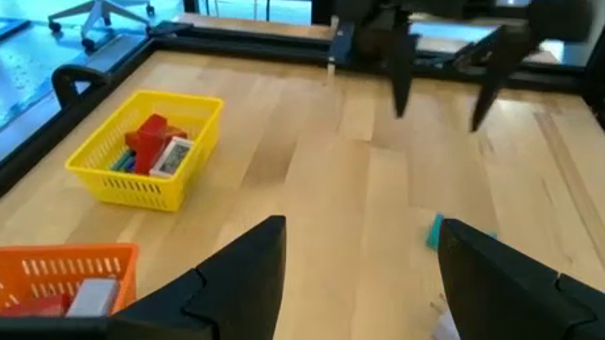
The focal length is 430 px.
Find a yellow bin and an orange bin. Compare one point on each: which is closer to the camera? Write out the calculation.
Yellow bin: pixel (190, 111), depth ~ 52.5 cm
Orange bin: pixel (23, 273), depth ~ 33.9 cm
Comparison: 33.9 < 52.5
Answer: orange bin
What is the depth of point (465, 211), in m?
0.466
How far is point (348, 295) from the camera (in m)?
0.376
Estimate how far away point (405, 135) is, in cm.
57.5
